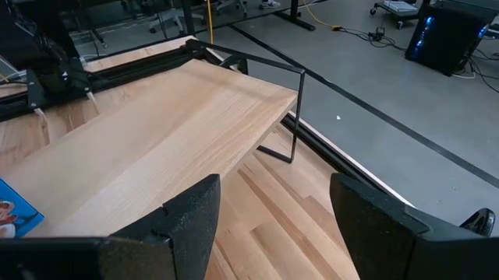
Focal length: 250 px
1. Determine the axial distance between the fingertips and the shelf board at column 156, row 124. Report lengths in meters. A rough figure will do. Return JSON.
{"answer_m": 0.20}
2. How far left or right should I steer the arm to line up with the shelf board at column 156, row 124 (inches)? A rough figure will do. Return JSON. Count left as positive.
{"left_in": 5}
